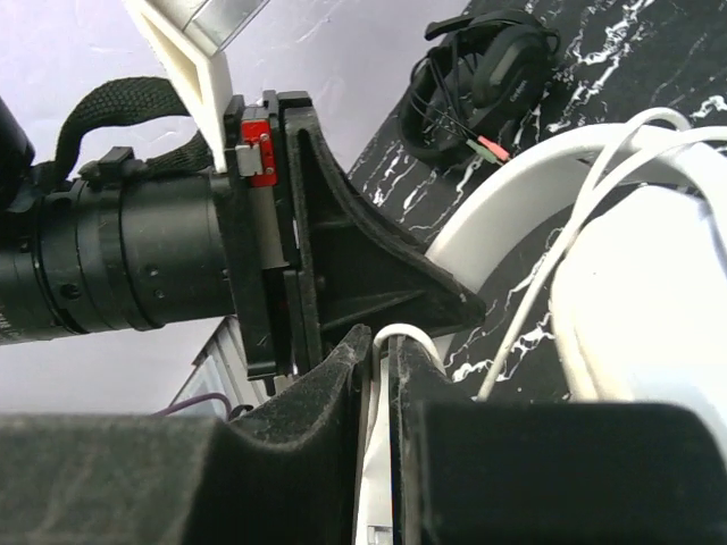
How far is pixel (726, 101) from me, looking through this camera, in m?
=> 0.35
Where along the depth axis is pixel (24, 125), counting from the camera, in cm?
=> 53
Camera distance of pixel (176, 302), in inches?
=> 7
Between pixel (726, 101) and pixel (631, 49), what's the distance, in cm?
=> 11
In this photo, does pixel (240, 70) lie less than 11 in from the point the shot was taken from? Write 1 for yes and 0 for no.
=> 0
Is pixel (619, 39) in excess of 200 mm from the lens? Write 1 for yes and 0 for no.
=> 1
